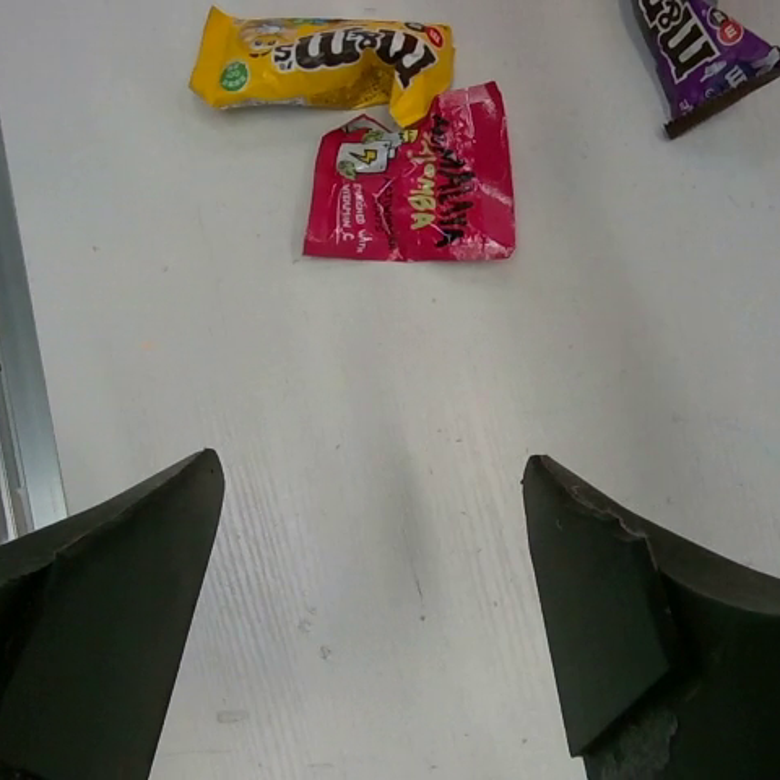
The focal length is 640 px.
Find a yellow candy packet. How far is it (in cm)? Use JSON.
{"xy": [330, 64], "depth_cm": 30.0}
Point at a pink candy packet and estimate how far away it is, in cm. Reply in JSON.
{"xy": [424, 190], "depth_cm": 31.2}
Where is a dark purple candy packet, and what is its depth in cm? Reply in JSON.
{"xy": [710, 60], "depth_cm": 30.3}
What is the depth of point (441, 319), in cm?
31.8
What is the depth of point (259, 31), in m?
0.316
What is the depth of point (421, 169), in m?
0.313
